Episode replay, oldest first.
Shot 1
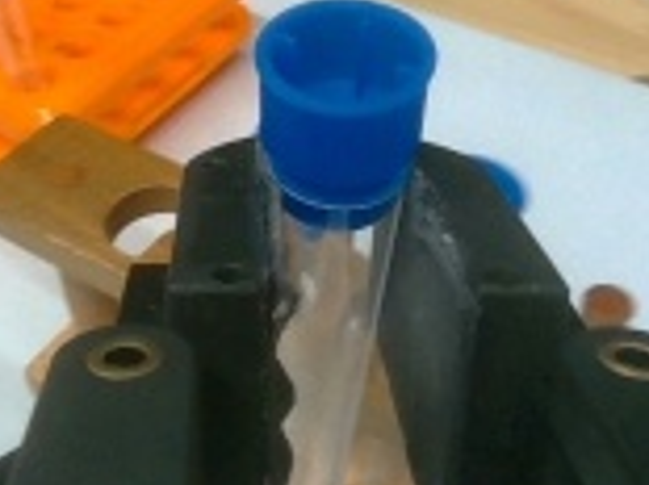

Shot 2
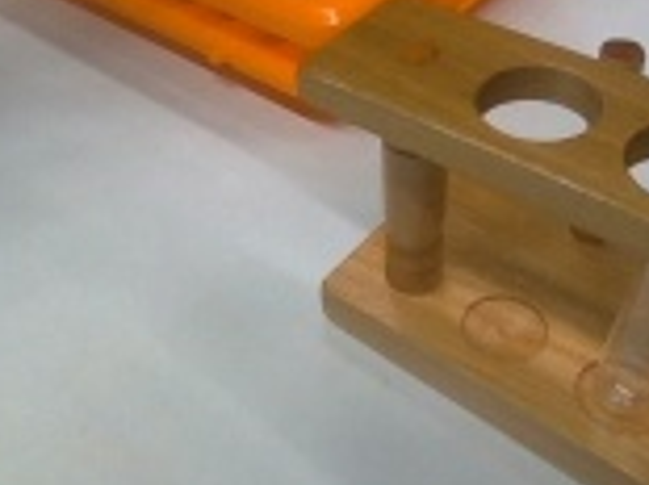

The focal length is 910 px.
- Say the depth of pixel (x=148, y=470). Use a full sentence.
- Pixel (x=148, y=470) has a depth from the camera of 22.3cm.
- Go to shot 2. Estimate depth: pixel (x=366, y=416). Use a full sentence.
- Seen from the camera, pixel (x=366, y=416) lies at a depth of 22.9cm.
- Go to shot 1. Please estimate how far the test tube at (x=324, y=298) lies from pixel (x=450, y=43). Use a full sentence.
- Measured point to point, the test tube at (x=324, y=298) and pixel (x=450, y=43) are 31.8cm apart.
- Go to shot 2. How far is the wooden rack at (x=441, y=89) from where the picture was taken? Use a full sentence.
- The photo places the wooden rack at (x=441, y=89) at a depth of 17.7cm.
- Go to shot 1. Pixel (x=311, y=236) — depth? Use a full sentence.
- Pixel (x=311, y=236) has a depth from the camera of 8.1cm.
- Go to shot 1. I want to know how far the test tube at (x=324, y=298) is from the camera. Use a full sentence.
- The test tube at (x=324, y=298) is at a depth of 8.6cm.
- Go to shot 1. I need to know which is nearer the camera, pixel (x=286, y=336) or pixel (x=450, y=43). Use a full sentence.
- Of pixel (x=286, y=336) and pixel (x=450, y=43), the one in front from the camera's view is pixel (x=286, y=336).
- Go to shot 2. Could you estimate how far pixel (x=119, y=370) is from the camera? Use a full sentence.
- The distance from the camera to pixel (x=119, y=370) is 24.4cm.
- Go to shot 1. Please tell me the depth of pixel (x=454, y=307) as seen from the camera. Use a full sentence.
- In camera coordinates, pixel (x=454, y=307) has a depth of 7.8cm.
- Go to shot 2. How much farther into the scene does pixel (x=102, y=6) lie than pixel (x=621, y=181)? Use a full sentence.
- Compared with pixel (x=621, y=181), pixel (x=102, y=6) is farther from the lens by 21.1cm.
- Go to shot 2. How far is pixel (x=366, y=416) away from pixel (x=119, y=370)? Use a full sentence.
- The vector from pixel (x=366, y=416) to pixel (x=119, y=370) has a length of 6.7cm.
